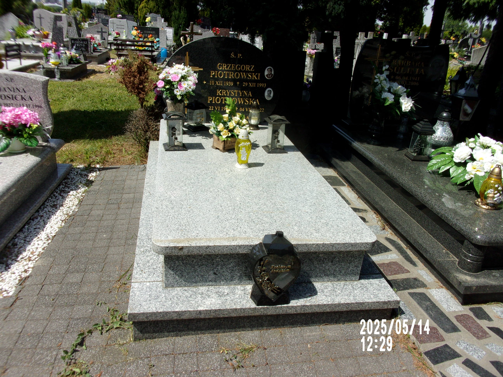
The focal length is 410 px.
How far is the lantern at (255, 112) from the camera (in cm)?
394.3
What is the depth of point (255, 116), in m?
3.884
